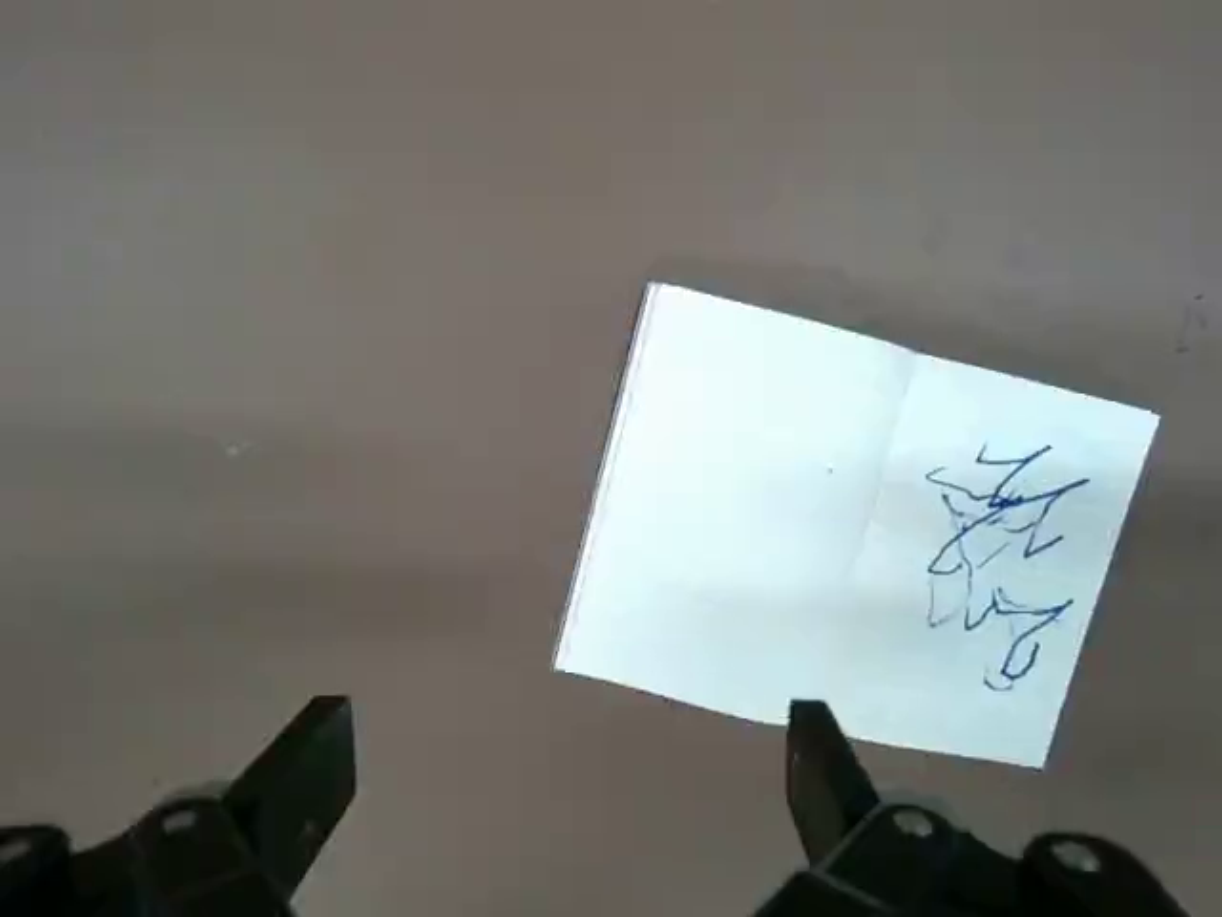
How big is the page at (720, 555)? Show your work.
Actual span ≈ 21.0 cm
Edge pixels: (683, 699), (783, 315)
Span in pixels = √((783 − 683)² + (699 − 315)²) = 397 px
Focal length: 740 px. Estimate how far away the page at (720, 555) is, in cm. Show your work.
Distance from the camera = focal length × actual span / span in pixels = 740 × 21.0 / 397 = 39.1 cm
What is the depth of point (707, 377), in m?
0.376
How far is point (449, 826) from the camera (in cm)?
41.3
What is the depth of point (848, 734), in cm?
41.0
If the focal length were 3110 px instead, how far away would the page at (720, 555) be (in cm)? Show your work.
Distance from the camera = focal length × actual span / span in pixels = 3110 × 21.0 / 397 = 164.5 cm
